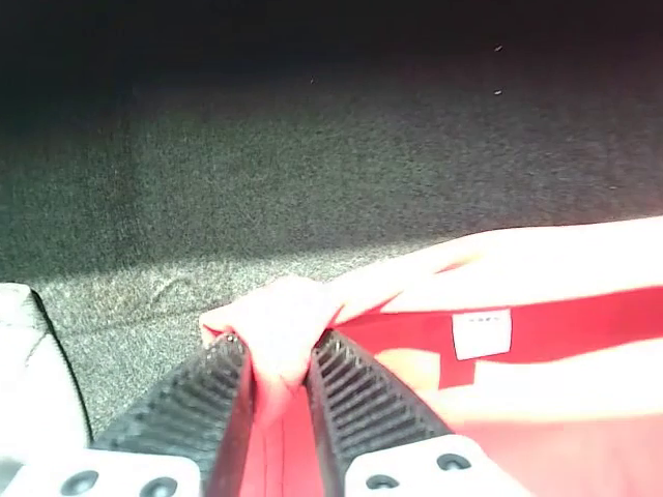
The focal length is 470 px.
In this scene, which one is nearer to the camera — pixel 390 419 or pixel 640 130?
pixel 390 419

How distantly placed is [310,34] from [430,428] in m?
0.18

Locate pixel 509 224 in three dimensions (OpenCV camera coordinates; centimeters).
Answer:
(7.7, -0.7, 19.1)

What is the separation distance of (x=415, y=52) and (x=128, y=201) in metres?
0.14

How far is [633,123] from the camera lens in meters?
0.19

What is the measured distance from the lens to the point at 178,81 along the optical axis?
8.44 inches

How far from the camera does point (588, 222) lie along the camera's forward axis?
0.620ft

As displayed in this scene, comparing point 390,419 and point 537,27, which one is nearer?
point 390,419

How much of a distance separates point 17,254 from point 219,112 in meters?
0.11

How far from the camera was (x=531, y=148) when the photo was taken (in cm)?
19.4

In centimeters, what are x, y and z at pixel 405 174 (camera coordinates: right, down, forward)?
(3.7, -2.8, 19.9)

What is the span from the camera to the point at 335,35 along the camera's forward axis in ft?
0.69

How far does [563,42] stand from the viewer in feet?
0.66

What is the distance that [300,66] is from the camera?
0.687 ft

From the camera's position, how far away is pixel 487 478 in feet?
0.23

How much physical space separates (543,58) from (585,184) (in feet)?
0.19

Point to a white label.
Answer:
(483, 334)
